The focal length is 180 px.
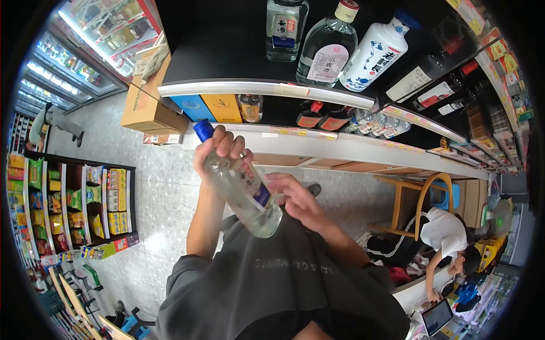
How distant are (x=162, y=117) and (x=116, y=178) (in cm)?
124.0

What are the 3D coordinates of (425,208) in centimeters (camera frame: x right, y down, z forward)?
(106.4, 26.0, 85.6)

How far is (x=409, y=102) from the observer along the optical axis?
1.086ft

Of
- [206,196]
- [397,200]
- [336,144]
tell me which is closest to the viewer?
[206,196]

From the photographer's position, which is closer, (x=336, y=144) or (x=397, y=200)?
(x=336, y=144)

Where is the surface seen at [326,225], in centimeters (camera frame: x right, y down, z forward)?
(10.1, 10.4, 31.1)

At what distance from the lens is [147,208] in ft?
4.459

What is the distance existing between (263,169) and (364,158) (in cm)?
89.4

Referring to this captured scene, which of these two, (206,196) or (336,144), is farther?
(336,144)

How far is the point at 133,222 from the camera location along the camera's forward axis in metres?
1.248

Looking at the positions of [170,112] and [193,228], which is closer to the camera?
[193,228]

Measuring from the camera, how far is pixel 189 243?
357 mm

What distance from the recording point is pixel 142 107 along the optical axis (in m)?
0.429

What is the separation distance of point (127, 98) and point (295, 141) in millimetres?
692

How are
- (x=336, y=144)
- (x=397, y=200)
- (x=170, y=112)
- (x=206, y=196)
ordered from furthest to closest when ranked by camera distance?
(x=397, y=200), (x=336, y=144), (x=170, y=112), (x=206, y=196)

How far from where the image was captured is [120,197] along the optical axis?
1.105 metres

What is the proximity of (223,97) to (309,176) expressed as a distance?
116.4 centimetres

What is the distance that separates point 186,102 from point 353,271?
1.983 feet

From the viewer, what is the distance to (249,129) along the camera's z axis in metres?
0.647

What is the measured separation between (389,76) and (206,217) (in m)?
0.525

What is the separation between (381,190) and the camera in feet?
4.911

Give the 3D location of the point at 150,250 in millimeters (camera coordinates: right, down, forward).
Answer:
(-1243, 800, 1299)

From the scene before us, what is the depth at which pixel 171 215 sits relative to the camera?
4.453 ft
